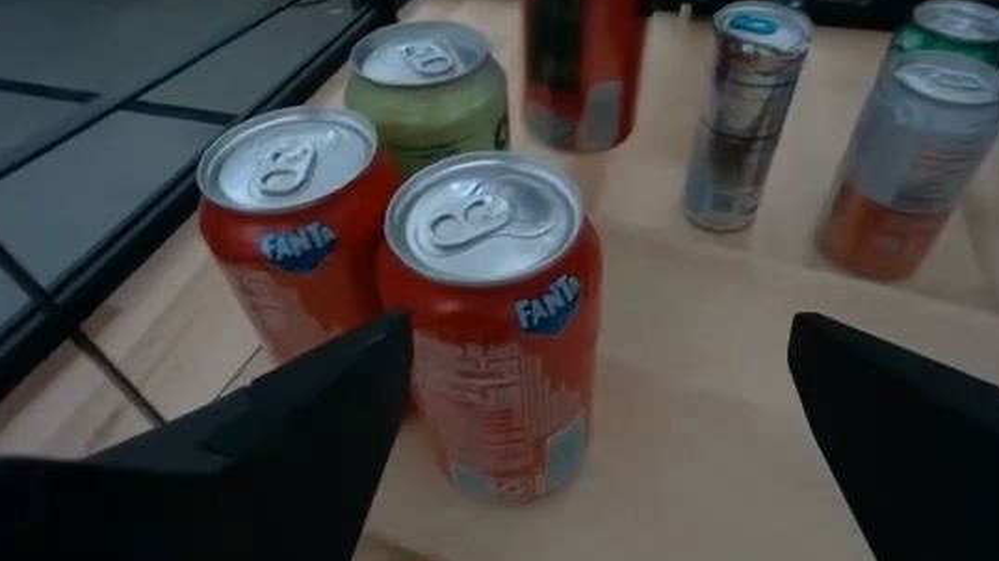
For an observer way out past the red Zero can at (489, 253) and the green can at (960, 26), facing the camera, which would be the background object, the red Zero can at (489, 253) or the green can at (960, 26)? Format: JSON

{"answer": "the red Zero can"}

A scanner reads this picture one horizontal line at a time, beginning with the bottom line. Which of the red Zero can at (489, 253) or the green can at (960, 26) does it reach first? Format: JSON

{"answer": "the red Zero can"}

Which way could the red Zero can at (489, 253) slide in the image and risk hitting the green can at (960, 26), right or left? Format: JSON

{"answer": "right"}

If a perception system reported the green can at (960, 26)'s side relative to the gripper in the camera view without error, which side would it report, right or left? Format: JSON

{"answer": "right"}

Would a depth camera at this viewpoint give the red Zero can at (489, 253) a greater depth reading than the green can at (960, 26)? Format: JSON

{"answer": "no"}

